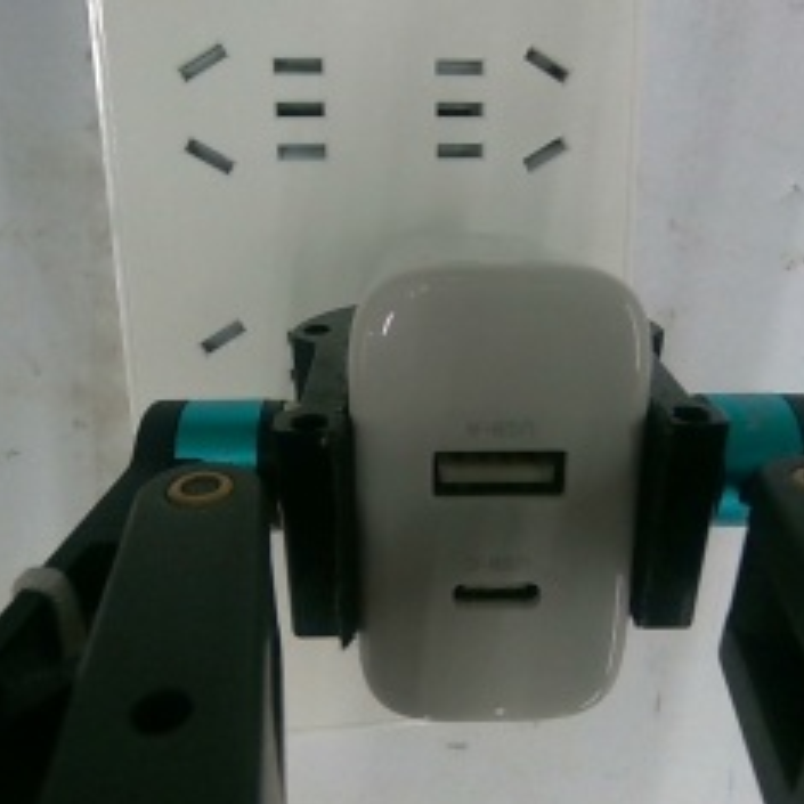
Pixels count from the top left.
### gripper aperture needed for the white charger (centimeters)? Digits only.
3.1

### From where this photo was taken, how far away is the white charger (centimeters)? Digits only.
8.0

